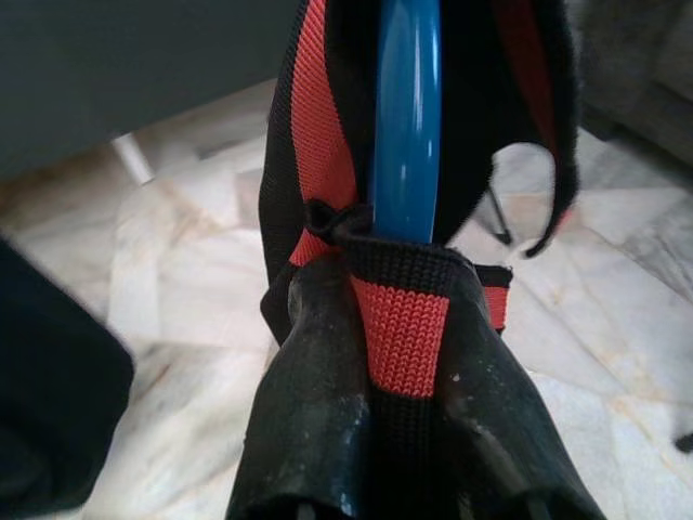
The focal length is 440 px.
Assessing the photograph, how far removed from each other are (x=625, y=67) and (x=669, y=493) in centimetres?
86.8

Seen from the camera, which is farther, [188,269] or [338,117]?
[188,269]

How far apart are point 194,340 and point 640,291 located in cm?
90.7

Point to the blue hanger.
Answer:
(407, 118)

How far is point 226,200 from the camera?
1070 mm

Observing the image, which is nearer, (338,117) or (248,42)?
(338,117)

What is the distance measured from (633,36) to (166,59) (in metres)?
1.00

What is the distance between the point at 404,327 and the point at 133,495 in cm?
83.5

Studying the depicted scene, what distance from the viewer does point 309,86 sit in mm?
86

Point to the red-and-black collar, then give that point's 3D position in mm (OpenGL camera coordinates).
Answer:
(403,324), at (8, -8, -58)

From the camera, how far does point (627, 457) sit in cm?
70.2

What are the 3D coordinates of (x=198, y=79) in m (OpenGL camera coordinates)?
(-0.317, 0.395, -0.925)

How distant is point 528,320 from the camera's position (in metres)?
0.85

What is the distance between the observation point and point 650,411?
2.439 feet

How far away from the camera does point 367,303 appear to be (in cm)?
6.0

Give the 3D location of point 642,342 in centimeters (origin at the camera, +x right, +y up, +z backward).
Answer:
(56.2, -15.0, -81.7)

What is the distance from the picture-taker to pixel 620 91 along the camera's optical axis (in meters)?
1.01

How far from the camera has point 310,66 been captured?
0.275ft

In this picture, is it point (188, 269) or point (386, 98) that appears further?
point (188, 269)
